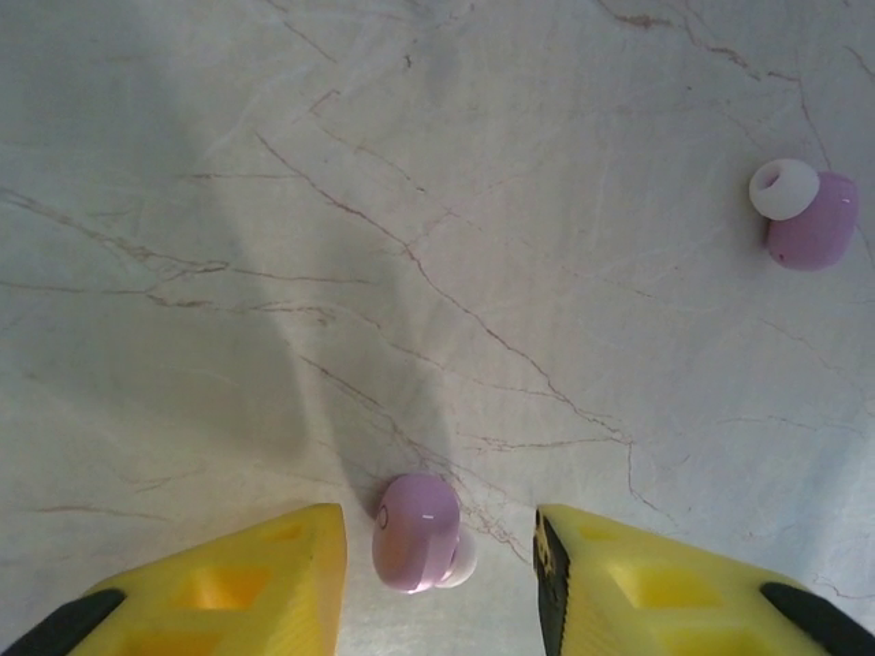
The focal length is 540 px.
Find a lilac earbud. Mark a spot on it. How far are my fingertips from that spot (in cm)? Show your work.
Where the fingertips would meet: pixel (439, 532), depth ≈ 9.3 cm
Lilac earbud: pixel (424, 550), depth ≈ 9.1 cm
Ahead = object depth - fingertip depth = 9.1 - 9.3 = -0.2 cm
Right of the fingertips ≈ -0.3 cm
Down from the fingertips ≈ 0.2 cm
Total distance = √(ahead² + right² + down²) = √((-0.2)² + (-0.3)² + 0.2²) = 0.4 cm
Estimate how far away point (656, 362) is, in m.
0.123
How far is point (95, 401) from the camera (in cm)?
7.4
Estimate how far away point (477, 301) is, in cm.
9.6
